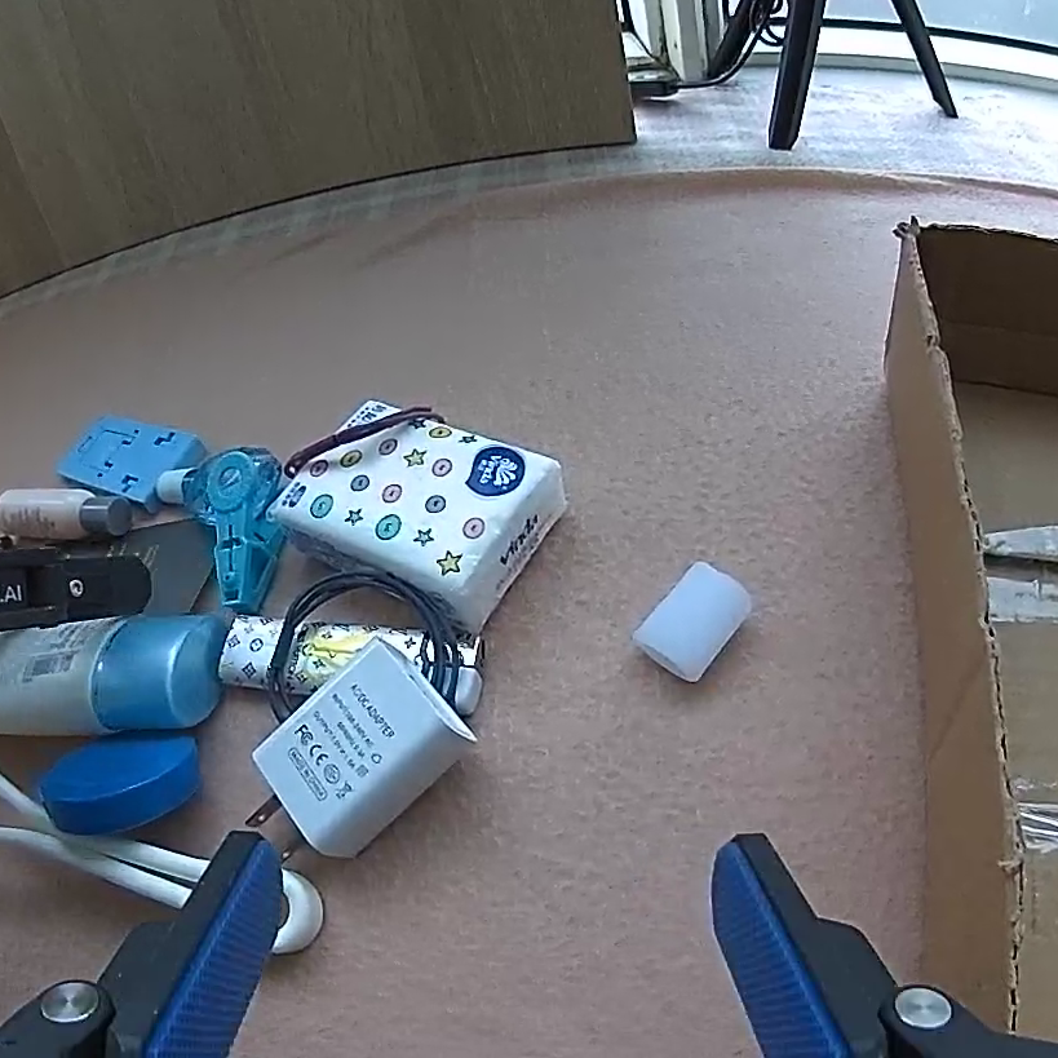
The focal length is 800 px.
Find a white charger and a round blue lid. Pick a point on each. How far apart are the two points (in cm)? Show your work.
White charger: pixel (371, 735), depth ≈ 19.3 cm
Round blue lid: pixel (119, 782), depth ≈ 20.4 cm
Difference in the image plane ≈ 7.7 cm
Depth difference = 20.4 - 19.3 = 1.1 cm
Distance = √(difference in the image plane² + depth difference²) = √(7.7² + 1.1²) = 7.8 cm
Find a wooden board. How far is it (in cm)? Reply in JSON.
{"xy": [292, 41], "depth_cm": 33.7}
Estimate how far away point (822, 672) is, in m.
0.20
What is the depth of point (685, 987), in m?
0.17
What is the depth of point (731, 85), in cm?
40.3
